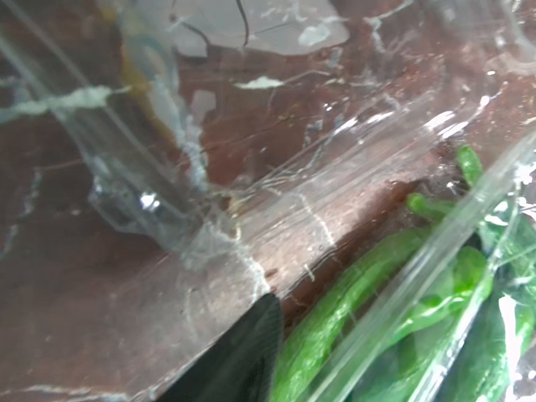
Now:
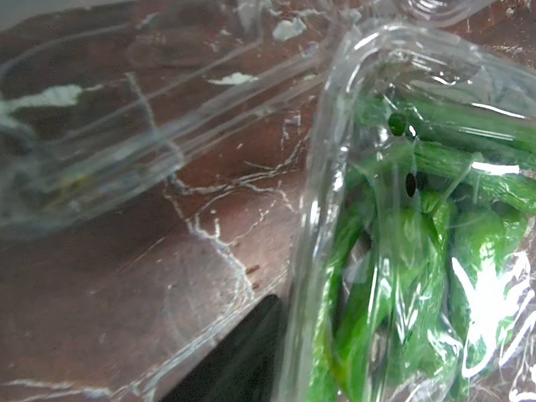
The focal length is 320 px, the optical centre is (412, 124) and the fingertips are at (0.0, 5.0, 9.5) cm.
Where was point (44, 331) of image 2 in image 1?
[64, 335]
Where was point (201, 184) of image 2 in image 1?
[225, 187]
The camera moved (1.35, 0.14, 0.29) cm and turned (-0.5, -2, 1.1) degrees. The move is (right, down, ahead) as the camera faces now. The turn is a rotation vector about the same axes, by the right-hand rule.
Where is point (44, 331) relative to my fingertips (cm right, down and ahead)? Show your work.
Same point in image 1: (64, 335)
Lens distortion: small
Corrected for the turn = (64, 335) rotated by (0.5, 2, -1.1) degrees = (93, 330)
Parallax in x = 93 - 44 = 49 px
Pixels from centre = 93 - 412 = -319 px
Depth = (focal length * move right - pixels from centre * move ahead) / parallax = (320 * 1.35 - (-319) * 0.29) / 49 = (432 - (-92.51)) / 49 = 524.51 / 49 = 10.7 cm
Right of the camera ≈ -12.4 cm
Down from the camera ≈ 6.5 cm
Offset = (right, down, depth) - fingertips = (-12.4, 6.5, 10.7) - (0.0, 5.0, 9.5) = (-12.4, 1.5, 1.2) cm
Between the fingers? no
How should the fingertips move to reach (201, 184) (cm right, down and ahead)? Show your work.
Same point in image 1: (225, 187)
Lens distortion: small
Corrected for the turn = (225, 187) rotated by (0.5, 2, -1.1) degrees = (241, 186)
Parallax in x = 241 - 201 = 40 px
Pixels from centre = 241 - 412 = -171 px
Depth = (focal length * move right - pixels from centre * move ahead) / parallax = (320 * 1.35 - (-171) * 0.29) / 40 = (432 - (-49.59)) / 40 = 481.59 / 40 = 12.0 cm
Right of the camera ≈ -7.9 cm
Down from the camera ≈ 2.1 cm
Offset = (right, down, depth) - fingertips = (-7.9, 2.1, 12.0) - (0.0, 5.0, 9.5) = (-7.9, -2.9, 2.5) cm
Between the fingers? no
